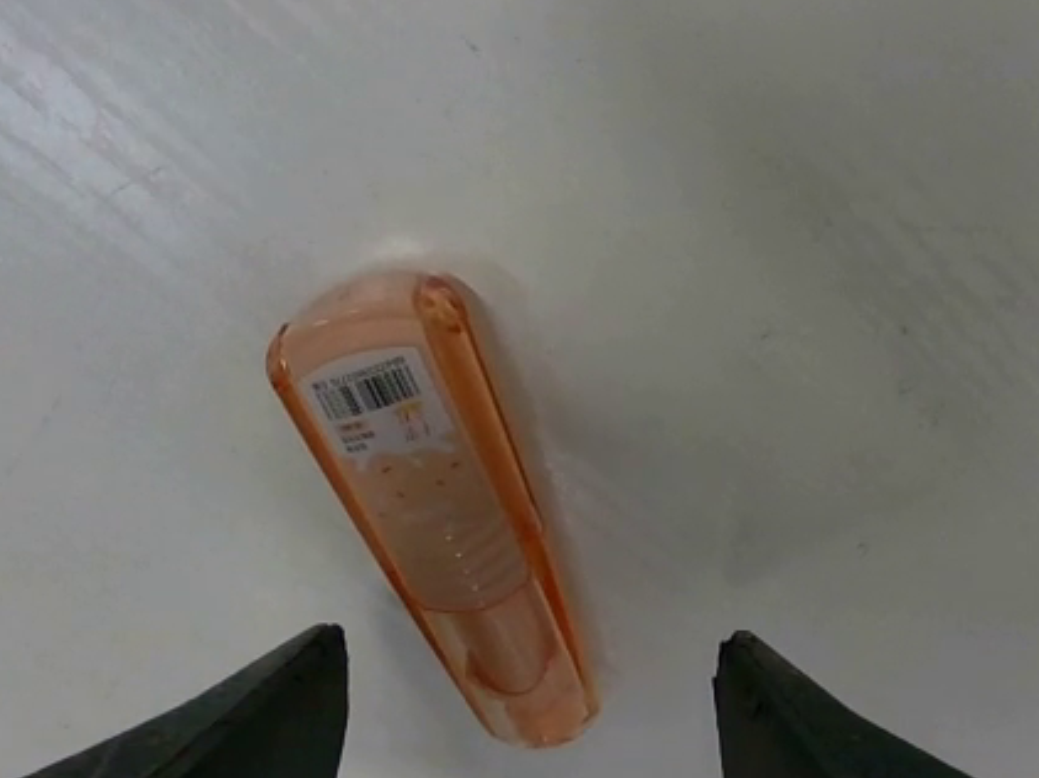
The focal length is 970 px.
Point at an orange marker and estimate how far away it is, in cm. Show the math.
Location: (434, 518)
Edge pixels: (376, 558), (530, 470)
Size in the image = √((530 − 376)² + (558 − 470)²) = 177 px
True size ≈ 2.6 cm
Distance from the camera = focal length × true size / size in the image = 970 × 2.6 / 177 = 14.2 cm
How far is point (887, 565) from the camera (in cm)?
15.6
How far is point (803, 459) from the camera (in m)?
0.145
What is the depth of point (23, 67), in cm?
11.4
